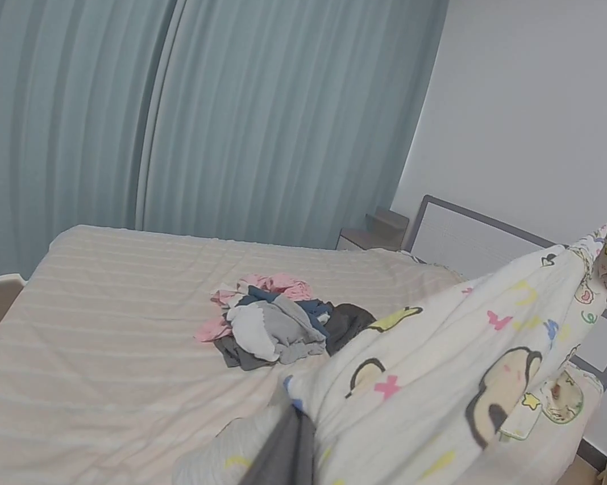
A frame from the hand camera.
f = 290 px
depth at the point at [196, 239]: 52.3in.
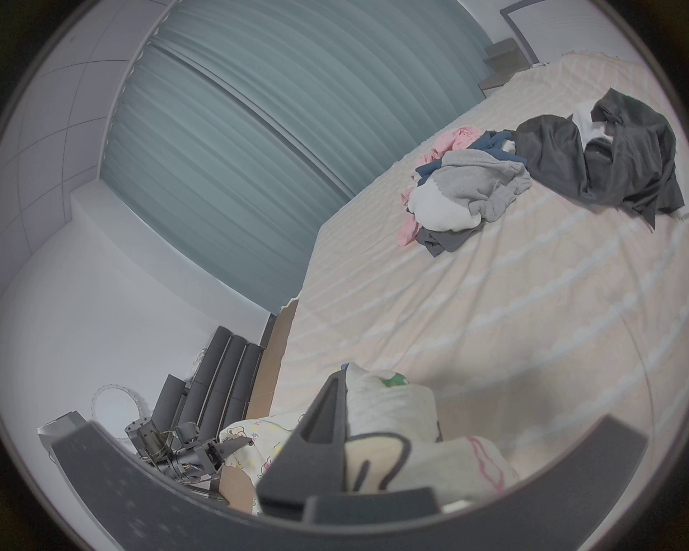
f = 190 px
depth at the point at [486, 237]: 11.1in.
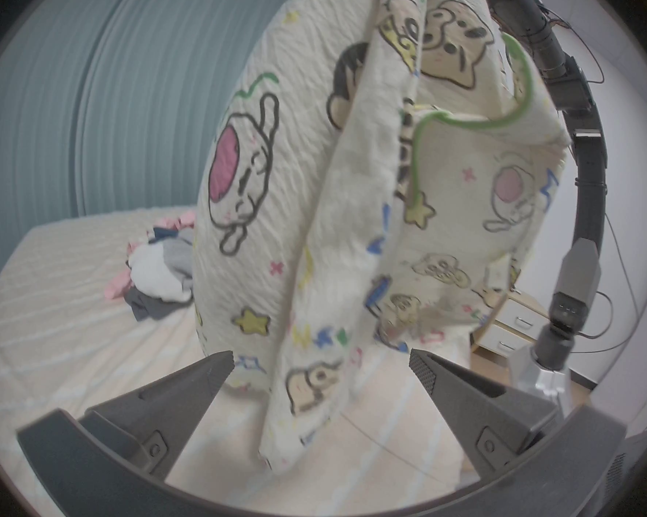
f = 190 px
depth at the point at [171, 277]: 11.6in.
